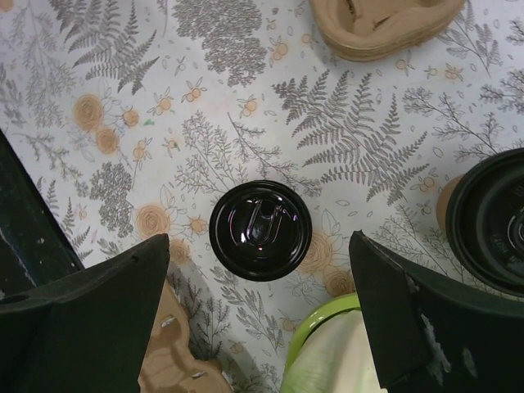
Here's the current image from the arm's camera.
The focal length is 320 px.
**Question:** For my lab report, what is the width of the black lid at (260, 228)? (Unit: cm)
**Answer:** Looks like 8.9 centimeters.

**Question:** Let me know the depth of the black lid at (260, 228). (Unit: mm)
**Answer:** About 298 millimeters.

